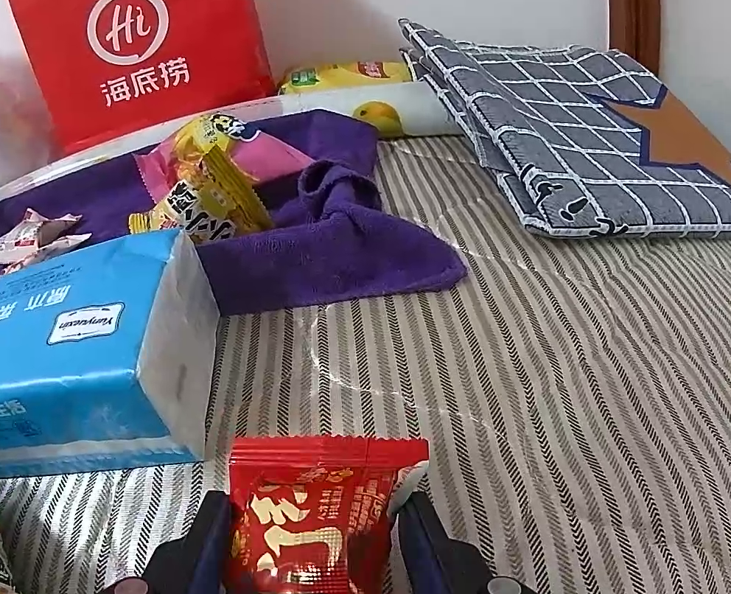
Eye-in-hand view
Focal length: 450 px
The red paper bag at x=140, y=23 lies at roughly 0.33 m from the camera.
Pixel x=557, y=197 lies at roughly 0.24 m from the camera.
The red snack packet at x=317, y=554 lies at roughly 0.08 m from the camera.
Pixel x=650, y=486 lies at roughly 0.13 m from the camera.
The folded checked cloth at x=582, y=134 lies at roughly 0.31 m from the camera.
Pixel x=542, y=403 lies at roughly 0.16 m from the camera.
